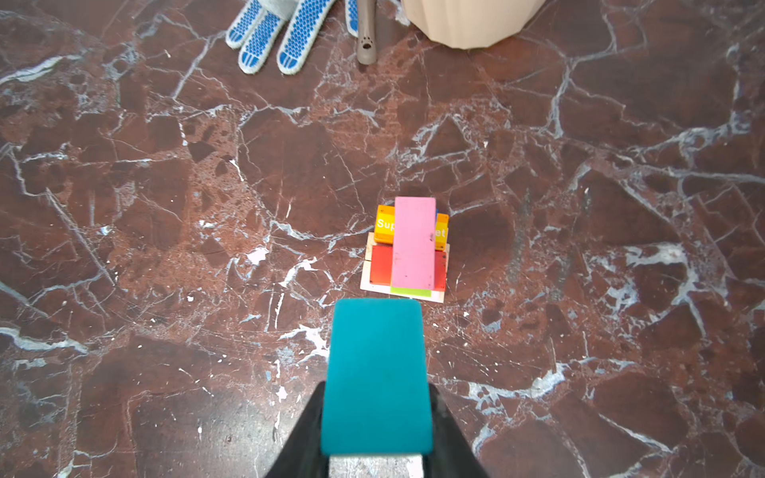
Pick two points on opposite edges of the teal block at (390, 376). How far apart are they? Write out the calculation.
Actual size ≈ 2.8 cm
Opposite edges: (327, 376), (426, 376)
Apparent size = 426 - 327 = 99 px
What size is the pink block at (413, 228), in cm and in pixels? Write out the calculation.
Actual size ≈ 6.0 cm
Opposite edges: (412, 288), (415, 197)
Apparent size = sqrt((415 - 412)^2 + (288 - 197)^2) = 91 px
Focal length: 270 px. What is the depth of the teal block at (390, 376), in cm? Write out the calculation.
Depth = focal length * actual size / apparent size = 270 * 2.8 / 99 = 7.6 cm
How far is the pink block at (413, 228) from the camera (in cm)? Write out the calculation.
Depth = focal length * actual size / apparent size = 270 * 6.0 / 91 = 17.8 cm
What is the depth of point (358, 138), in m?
0.283
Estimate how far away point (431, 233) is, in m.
0.187
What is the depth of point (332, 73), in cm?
29.6
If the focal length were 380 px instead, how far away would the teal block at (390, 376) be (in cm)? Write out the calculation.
Depth = focal length * actual size / apparent size = 380 * 2.8 / 99 = 10.7 cm
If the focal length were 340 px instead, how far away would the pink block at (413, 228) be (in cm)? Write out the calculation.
Depth = focal length * actual size / apparent size = 340 * 6.0 / 91 = 22.4 cm
